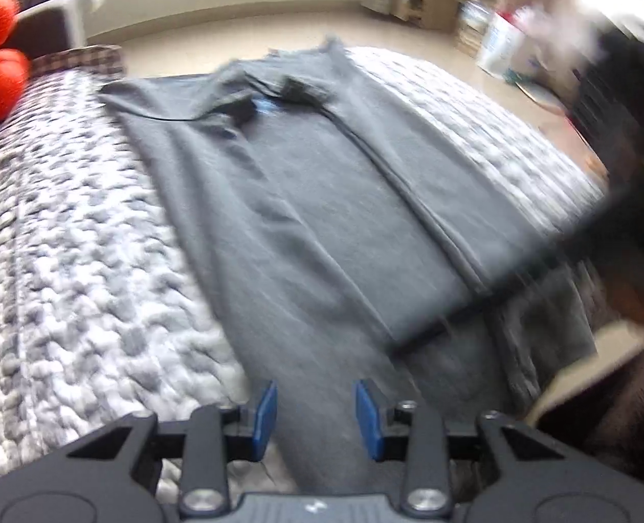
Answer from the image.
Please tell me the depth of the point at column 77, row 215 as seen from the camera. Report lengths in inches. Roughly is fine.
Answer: 11 inches.
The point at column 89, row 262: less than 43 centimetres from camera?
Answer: Yes.
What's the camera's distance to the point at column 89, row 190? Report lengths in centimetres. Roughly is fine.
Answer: 30 centimetres.
